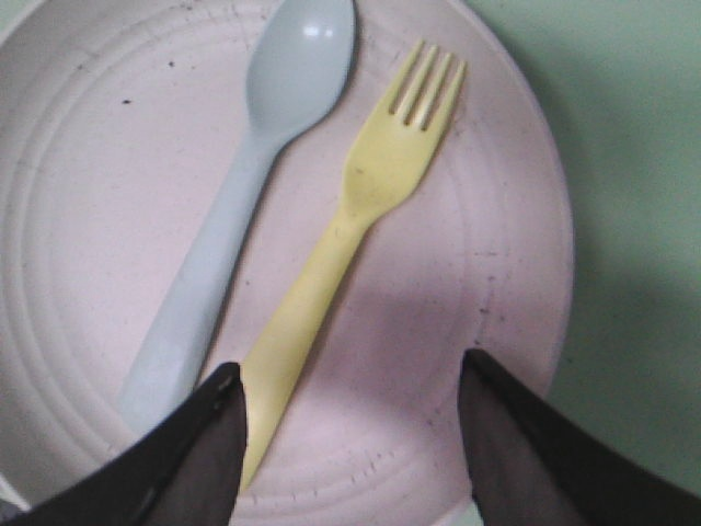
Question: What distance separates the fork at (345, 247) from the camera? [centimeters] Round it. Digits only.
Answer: 18

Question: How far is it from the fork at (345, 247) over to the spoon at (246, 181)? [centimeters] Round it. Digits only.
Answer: 4

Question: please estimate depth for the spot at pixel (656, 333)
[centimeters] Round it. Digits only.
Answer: 17

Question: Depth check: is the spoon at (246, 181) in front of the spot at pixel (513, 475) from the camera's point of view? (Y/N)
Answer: N

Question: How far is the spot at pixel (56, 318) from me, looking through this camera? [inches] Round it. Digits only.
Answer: 7

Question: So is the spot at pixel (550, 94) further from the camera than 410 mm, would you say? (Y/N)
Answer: N

